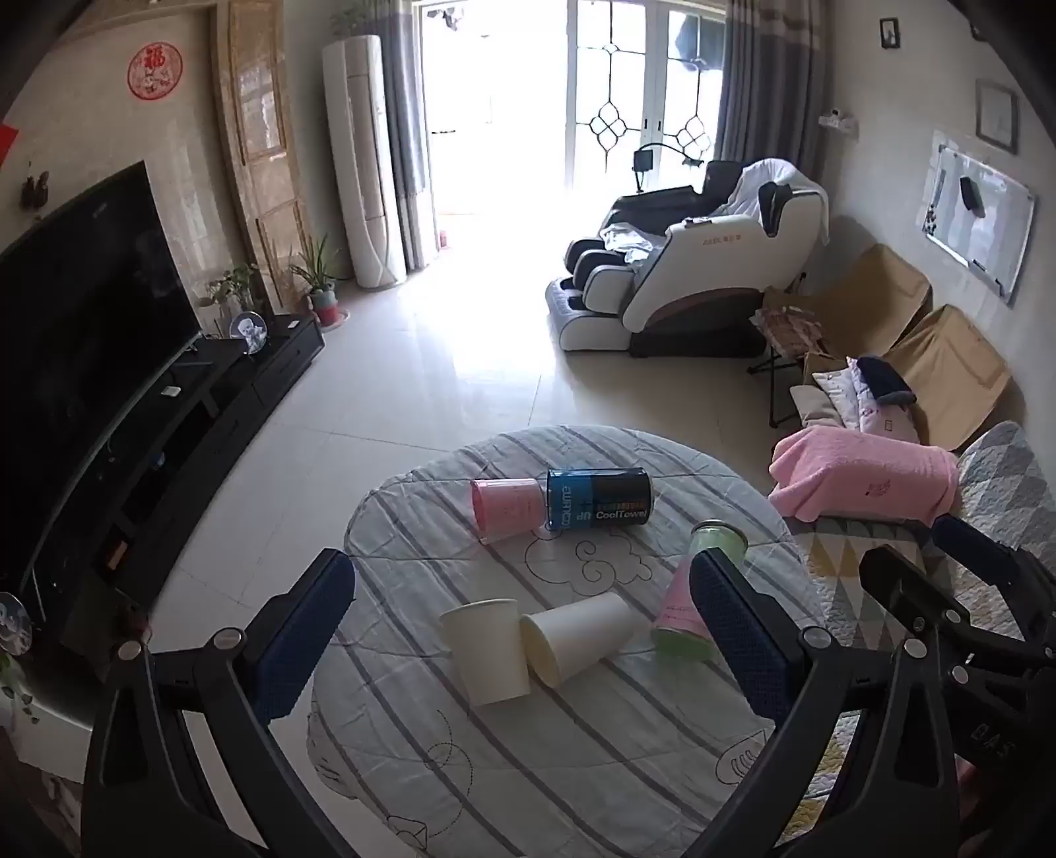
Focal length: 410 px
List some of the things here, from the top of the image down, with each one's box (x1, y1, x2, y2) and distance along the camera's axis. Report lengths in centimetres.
- white air conditioner: [323, 36, 407, 288]; 179.6 cm
- white massage chair: [546, 159, 828, 357]; 149.4 cm
- potted plant: [290, 234, 341, 327]; 201.5 cm
- potted plant: [199, 263, 259, 335]; 154.8 cm
- blue and black can: [547, 468, 653, 531]; 41.0 cm
- pink cup: [471, 478, 546, 544]; 40.6 cm
- pink and green can: [651, 519, 748, 661]; 30.8 cm
- white paper cup: [521, 591, 638, 687]; 29.6 cm
- white paper cup: [439, 599, 530, 706]; 30.6 cm

